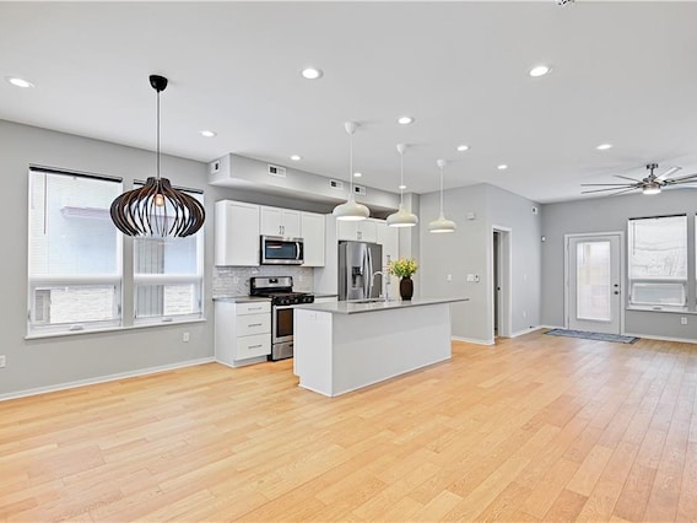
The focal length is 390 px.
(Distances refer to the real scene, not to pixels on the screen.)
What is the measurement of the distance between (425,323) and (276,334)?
212 cm

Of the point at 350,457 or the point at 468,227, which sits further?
the point at 468,227

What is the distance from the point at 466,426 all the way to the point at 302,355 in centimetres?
190

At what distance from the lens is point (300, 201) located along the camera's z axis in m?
6.68

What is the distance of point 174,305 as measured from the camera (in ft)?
17.2

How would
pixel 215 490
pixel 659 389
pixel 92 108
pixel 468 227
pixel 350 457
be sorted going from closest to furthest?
pixel 215 490, pixel 350 457, pixel 92 108, pixel 659 389, pixel 468 227

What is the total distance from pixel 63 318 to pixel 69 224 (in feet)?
3.53

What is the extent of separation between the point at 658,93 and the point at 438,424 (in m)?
3.40

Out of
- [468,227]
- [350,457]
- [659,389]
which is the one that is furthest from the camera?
[468,227]

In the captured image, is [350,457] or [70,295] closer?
[350,457]

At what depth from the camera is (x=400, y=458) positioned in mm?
2722

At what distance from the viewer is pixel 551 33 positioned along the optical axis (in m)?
2.51

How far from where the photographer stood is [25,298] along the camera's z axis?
4.03 metres

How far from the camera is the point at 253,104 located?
3603 mm

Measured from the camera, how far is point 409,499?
225 cm

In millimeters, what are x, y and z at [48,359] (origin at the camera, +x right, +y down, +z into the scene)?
(-3234, 1052, 4149)

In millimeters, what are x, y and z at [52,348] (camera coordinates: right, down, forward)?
(-3212, 938, 4172)

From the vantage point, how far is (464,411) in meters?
3.62

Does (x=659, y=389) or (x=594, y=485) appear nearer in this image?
(x=594, y=485)

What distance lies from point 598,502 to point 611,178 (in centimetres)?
583

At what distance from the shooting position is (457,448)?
9.46 feet

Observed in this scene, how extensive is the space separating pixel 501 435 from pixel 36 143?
5392 mm

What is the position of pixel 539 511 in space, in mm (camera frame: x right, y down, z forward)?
(1052, 1378, 2149)
